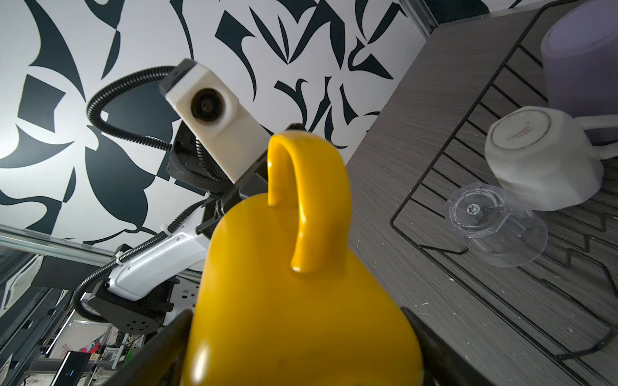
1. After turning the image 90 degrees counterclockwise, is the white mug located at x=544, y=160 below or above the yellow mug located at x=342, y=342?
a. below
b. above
b
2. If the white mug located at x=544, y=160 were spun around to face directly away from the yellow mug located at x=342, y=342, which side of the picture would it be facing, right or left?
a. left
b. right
b
